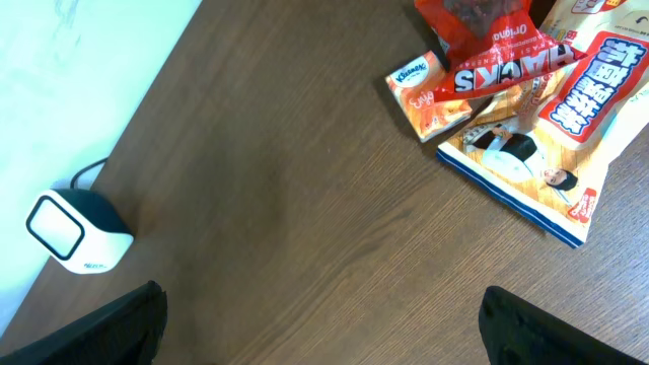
point (156, 315) depth from viewpoint (m): 0.090
which farther point (187, 85) or point (372, 116): point (187, 85)
point (87, 156) range from camera (m): 0.526
less depth (point (225, 54) vs point (451, 279)): point (451, 279)
distance point (87, 156) to point (187, 85) (m): 0.209
estimated depth of point (194, 42) (m): 0.484
line length point (451, 279) to point (194, 42) (m): 0.467
3D distance between point (156, 315) and point (225, 54) (m): 0.436
